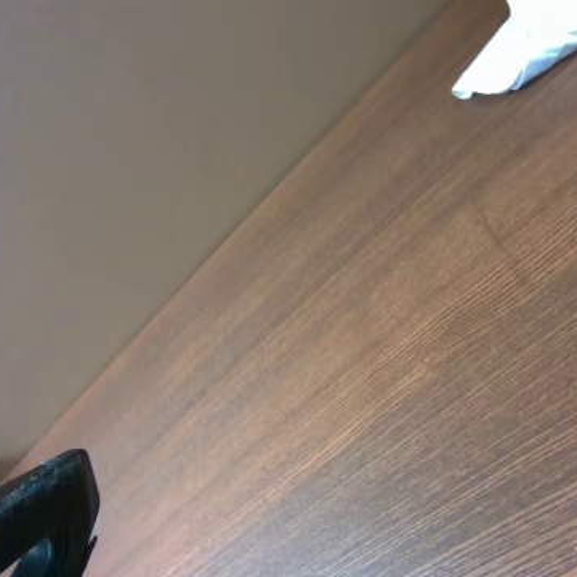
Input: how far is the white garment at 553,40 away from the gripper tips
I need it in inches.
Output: It's 14.3 in.
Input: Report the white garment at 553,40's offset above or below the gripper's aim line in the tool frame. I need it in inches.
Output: The gripper should go 3.1 in up.
